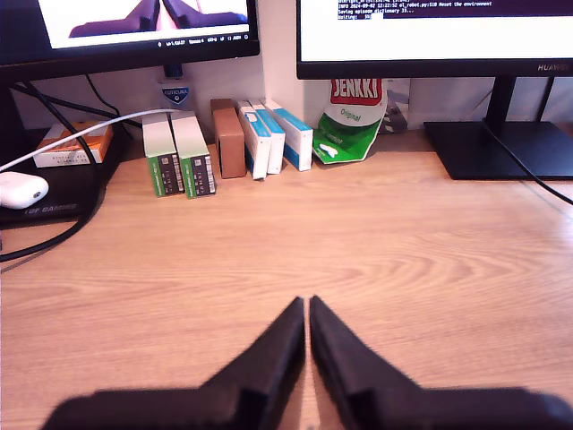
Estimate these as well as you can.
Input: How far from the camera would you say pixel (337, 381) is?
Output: 82 millimetres
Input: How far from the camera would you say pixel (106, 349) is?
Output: 273 millimetres
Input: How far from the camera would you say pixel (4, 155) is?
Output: 471 millimetres
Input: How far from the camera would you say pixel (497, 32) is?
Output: 429 millimetres
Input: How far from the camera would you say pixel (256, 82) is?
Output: 574 millimetres
